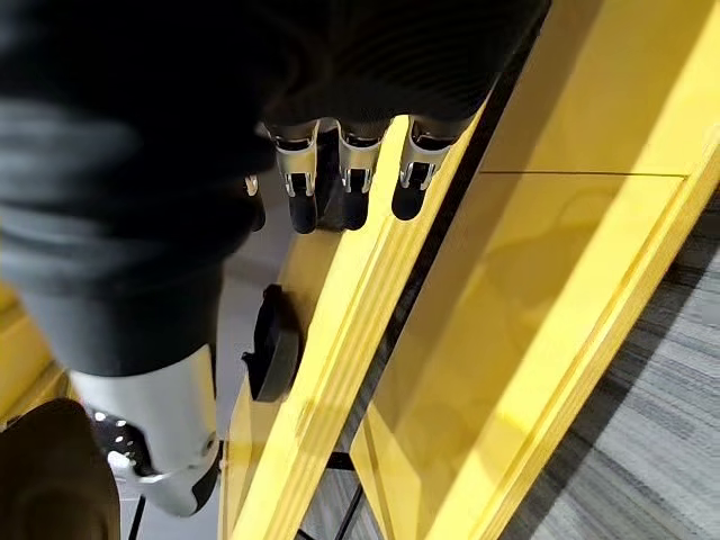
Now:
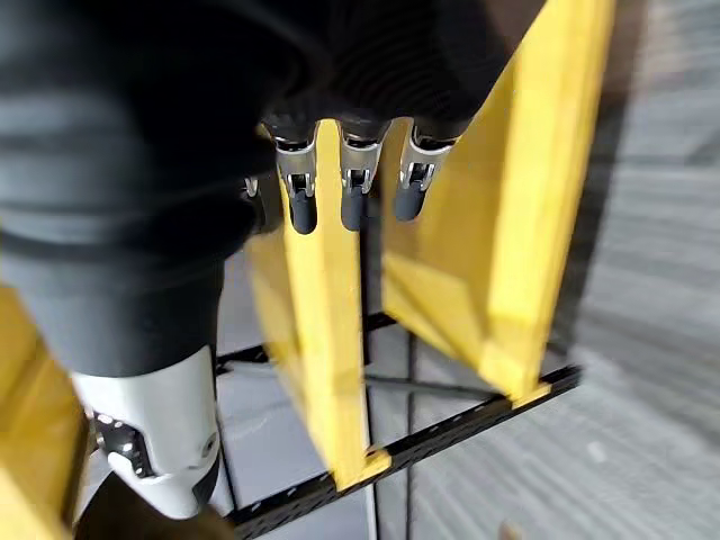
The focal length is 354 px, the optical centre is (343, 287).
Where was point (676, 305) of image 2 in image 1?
[560, 520]
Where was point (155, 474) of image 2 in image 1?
on the gripper
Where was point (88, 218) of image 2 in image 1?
on the gripper
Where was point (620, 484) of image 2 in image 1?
out of view
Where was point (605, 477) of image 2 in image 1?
out of view
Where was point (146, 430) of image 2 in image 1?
on the gripper
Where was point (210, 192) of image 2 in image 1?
on the gripper
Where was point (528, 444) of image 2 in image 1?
out of view
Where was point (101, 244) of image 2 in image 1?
on the gripper
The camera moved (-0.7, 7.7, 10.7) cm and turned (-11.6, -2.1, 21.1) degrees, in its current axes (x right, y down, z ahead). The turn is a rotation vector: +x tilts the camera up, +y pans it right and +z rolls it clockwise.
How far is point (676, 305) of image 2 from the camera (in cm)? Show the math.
Same point in image 1: (560, 520)
Lens distortion: small
Corrected for the turn = (560, 520) rotated by (11.6, 2.1, -21.1) degrees = (613, 347)
Parallax in x = 613 - 676 = -63 px
Pixels from centre = 613 - 343 = 270 px
Depth = (focal length × move right - pixels from centre × move ahead) / parallax = (354 × (-0.7) - 270 × 10.7) / (-63) = (-247.8 - 2889) / (-63) = -3136.8 / (-63) = 49.8 cm
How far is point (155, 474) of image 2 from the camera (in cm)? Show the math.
Same point in image 1: it moves with the camera, so can't triangulate
Estimated depth ≈ 8.0 cm
